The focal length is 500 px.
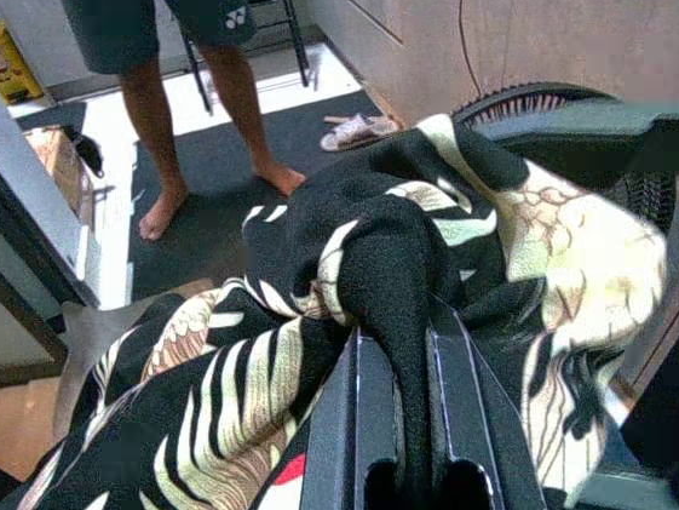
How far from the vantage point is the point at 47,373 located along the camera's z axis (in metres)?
0.97

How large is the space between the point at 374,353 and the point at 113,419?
7.3cm

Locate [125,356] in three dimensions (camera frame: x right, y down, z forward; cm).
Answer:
(-6.6, 3.1, 15.3)

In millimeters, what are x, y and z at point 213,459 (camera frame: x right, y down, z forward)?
(-27, 43, 105)

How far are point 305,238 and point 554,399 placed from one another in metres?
0.07

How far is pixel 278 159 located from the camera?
1333 mm

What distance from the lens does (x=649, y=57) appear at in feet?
2.00

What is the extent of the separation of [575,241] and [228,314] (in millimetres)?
94

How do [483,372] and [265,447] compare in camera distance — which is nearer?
[483,372]

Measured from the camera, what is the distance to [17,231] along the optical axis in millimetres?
917

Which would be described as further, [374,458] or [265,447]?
[265,447]

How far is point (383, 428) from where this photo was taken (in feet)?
0.23

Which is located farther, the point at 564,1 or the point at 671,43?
the point at 564,1

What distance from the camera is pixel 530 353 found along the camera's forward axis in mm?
108

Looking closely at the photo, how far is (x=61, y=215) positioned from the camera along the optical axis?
1.05 metres

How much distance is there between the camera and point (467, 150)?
124mm

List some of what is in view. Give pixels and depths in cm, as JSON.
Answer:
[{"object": "black-and-cream patterned garment", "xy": [309, 321], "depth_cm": 10.5}]
